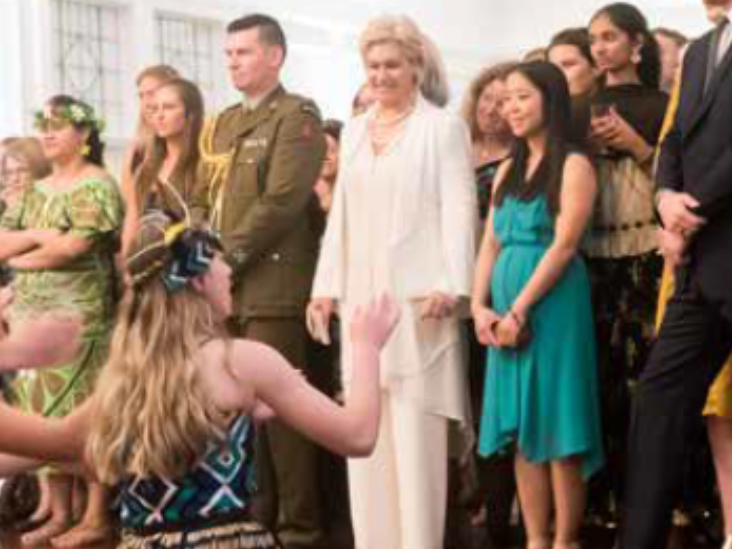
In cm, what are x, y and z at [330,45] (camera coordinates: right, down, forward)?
(-28, -179, 1314)

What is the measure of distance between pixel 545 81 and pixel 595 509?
1.46 metres

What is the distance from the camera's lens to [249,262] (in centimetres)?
577

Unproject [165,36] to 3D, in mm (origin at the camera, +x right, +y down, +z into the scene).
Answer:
(-1348, -1596, 11296)

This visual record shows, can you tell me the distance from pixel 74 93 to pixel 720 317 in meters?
6.82

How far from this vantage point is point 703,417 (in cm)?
506

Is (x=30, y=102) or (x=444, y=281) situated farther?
(x=30, y=102)

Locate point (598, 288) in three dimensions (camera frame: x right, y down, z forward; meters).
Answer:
(0.74, 0.04, 5.34)

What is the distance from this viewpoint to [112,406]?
11.1 ft

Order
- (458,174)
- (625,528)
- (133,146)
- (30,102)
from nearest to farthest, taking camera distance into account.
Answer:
(625,528), (458,174), (133,146), (30,102)

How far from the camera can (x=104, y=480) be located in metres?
3.37

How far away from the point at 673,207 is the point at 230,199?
195 centimetres

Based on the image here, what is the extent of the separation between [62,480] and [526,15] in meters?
9.86

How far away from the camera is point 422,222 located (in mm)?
5342

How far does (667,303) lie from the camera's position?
4465 millimetres

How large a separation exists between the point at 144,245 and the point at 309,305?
233 cm

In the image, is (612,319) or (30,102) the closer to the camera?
(612,319)

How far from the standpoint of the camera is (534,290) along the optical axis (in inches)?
197

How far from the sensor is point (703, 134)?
4.39 meters

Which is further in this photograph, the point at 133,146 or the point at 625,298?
the point at 133,146

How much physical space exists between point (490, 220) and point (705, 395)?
1.17m

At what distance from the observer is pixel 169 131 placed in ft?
20.2

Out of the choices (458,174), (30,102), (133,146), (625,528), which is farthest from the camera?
(30,102)
